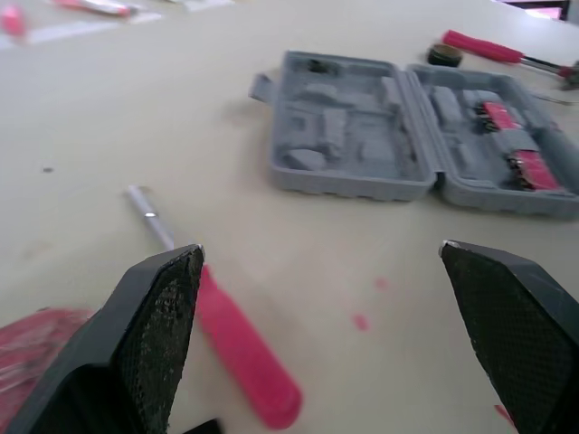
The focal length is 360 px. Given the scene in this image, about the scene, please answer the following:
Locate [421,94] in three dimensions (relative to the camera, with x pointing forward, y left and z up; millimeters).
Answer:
(326, -118, 113)

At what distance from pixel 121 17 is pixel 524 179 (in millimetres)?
521

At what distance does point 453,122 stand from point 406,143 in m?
0.063

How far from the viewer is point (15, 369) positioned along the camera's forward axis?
140 mm

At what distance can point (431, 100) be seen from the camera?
0.339m

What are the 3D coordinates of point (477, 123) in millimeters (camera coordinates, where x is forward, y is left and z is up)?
(313, -164, 83)

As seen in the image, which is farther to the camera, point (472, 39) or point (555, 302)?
point (472, 39)

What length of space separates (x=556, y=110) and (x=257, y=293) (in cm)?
36.2

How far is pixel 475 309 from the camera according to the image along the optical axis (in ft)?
0.282

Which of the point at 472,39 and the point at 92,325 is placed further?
the point at 472,39

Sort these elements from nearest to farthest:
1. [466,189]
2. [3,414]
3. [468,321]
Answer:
[468,321] → [3,414] → [466,189]

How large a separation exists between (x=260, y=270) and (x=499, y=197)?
0.166 m

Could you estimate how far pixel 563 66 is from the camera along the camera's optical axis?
42.5 centimetres

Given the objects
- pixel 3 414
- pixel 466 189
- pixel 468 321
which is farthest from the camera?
pixel 466 189

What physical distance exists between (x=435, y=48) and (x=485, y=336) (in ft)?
1.442

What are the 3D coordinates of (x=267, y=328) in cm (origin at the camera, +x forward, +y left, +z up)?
(17.4, 1.2, -5.4)

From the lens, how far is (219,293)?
7.00 inches

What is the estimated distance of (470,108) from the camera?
333mm

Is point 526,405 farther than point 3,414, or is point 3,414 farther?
point 3,414

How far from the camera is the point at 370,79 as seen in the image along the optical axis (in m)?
0.371

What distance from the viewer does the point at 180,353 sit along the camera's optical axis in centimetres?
8.2

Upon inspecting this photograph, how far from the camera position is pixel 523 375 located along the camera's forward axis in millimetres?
68
